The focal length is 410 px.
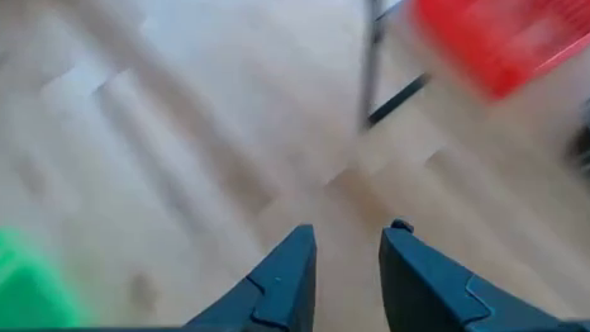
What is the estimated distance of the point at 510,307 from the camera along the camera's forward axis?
2.47 inches

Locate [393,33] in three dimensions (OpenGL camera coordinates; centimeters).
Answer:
(11.3, 15.2, -46.9)

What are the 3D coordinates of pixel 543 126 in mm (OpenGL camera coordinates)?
(260, 42, -419)

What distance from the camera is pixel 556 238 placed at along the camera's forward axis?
0.376m

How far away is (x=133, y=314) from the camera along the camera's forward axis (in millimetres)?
369

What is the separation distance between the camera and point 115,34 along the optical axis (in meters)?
0.486

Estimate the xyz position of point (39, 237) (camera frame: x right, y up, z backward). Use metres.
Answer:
(-0.245, -0.069, -0.400)

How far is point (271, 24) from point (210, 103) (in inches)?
4.73

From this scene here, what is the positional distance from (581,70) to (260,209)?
0.382 metres

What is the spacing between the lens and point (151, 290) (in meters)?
0.376

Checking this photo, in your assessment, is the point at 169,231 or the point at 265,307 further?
the point at 169,231

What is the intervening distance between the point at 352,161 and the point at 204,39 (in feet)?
0.731

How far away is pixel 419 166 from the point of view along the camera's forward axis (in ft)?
1.341

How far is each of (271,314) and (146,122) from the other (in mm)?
416

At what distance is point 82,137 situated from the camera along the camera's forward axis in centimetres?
43.9

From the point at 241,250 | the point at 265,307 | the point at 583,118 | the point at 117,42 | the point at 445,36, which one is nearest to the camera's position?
the point at 265,307

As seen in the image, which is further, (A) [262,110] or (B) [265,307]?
(A) [262,110]

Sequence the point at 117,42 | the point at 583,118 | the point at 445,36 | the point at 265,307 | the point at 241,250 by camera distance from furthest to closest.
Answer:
the point at 117,42 → the point at 583,118 → the point at 241,250 → the point at 445,36 → the point at 265,307

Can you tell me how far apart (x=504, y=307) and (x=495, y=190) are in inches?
14.62

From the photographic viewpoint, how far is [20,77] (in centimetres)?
47.1

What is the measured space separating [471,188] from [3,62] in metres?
0.532

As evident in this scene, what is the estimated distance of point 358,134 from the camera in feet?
1.392
